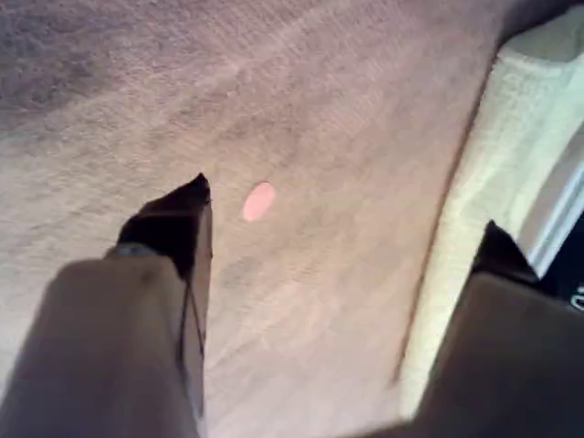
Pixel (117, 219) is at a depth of 98 mm.
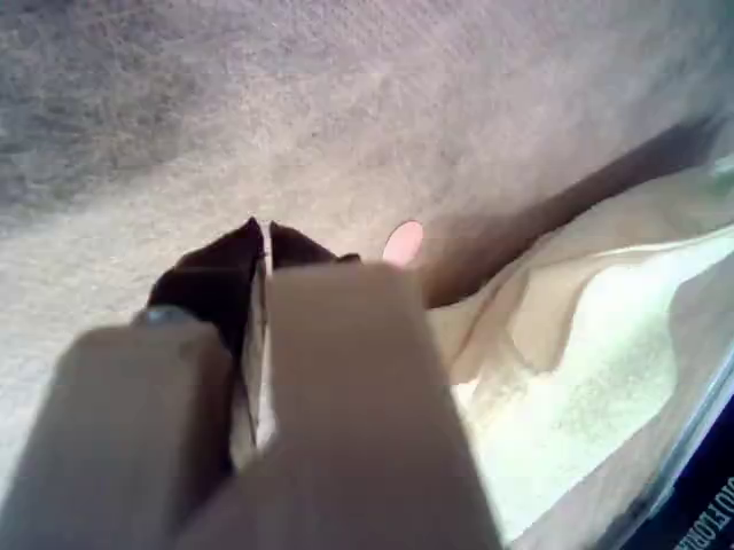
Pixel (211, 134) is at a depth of 84 mm.
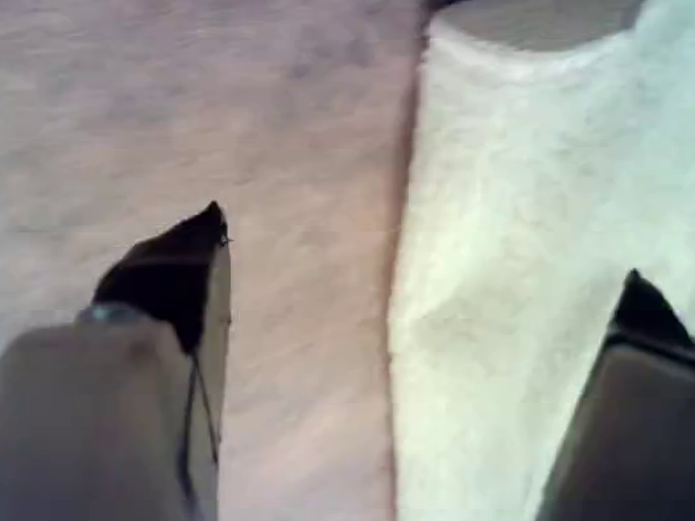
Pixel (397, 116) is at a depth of 146 mm.
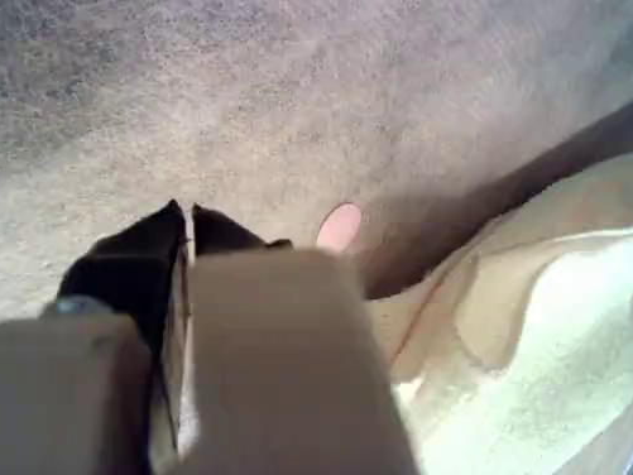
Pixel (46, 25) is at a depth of 71 mm.
